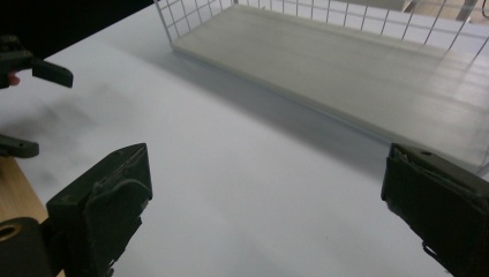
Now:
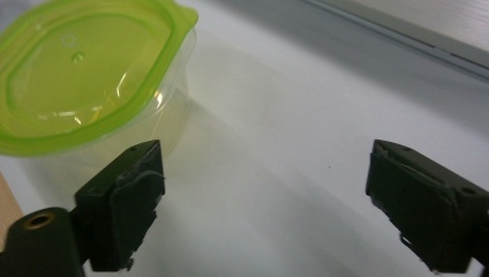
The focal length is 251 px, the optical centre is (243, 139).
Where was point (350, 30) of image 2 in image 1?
[332, 126]
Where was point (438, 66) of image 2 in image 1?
hidden
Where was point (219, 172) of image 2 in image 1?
[244, 245]
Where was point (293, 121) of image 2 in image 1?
[296, 201]
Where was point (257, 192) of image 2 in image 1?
[274, 260]
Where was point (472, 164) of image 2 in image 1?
hidden
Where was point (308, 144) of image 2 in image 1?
[309, 220]
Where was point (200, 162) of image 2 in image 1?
[228, 237]
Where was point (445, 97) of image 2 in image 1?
hidden
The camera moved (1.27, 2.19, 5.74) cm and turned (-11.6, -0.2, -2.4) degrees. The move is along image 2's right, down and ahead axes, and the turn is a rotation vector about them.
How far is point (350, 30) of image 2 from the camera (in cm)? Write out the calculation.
Match in image 1: (332, 126)
Lens distortion: small
With the camera's turn undone = (332, 126) rotated by (11.6, 0.2, 2.4) degrees = (337, 78)
Shift in y = 78 - 30 = 48 px
Pixels from centre = 78 - 139 = -61 px
Depth = (focal length * move down - pixels from centre * move ahead) / shift = (251 * 2.19 - (-61) * 5.74) / 48 = (549.69 - (-350.14)) / 48 = 899.83 / 48 = 18.7 cm
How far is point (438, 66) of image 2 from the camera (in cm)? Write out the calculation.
Match in image 1: hidden, so can't triangulate
Depth ~ 16.2 cm
